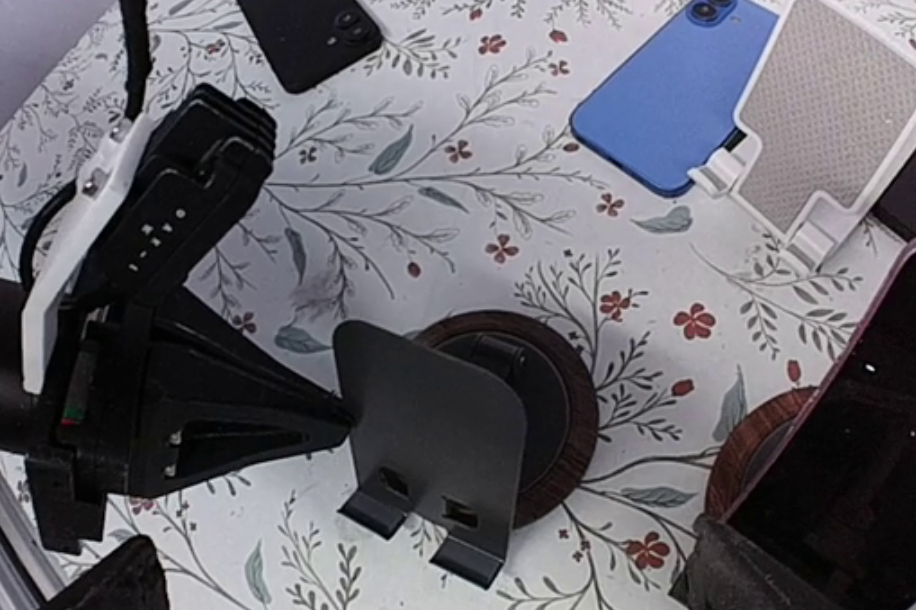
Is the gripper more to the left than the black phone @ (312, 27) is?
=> no
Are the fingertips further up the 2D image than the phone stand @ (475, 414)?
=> No.
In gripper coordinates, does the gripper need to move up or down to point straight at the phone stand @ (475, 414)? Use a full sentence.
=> For pointing at the phone stand @ (475, 414), the required vertical shift in the tool frame is down.
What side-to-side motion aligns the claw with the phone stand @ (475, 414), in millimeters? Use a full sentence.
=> In the left-right direction, the phone stand @ (475, 414) is displaced from the claw by 16 millimeters to the right.
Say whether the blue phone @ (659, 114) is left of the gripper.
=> no
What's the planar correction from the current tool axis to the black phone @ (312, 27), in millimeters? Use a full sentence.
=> Aligning the claw with the black phone @ (312, 27) in gripper coordinates takes 71 millimeters to the left and 63 millimeters up.
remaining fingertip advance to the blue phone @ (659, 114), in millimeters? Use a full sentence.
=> In the pointing direction, the distance still to close between the jaws and the blue phone @ (659, 114) is 224 millimeters.
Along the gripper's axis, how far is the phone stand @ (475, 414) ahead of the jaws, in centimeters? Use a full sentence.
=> The forward distance from the fingertips along the gripper's pointing direction to the phone stand @ (475, 414) is 7.9 centimeters.
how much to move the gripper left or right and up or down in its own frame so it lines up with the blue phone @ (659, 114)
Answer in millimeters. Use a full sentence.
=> Aligning the claw with the blue phone @ (659, 114) in the gripper's frame takes 118 millimeters to the right and 32 millimeters up.
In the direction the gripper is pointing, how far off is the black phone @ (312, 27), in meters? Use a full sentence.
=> Moving straight along its axis, the tool tip reaches the level of the black phone @ (312, 27) after 0.348 meters.
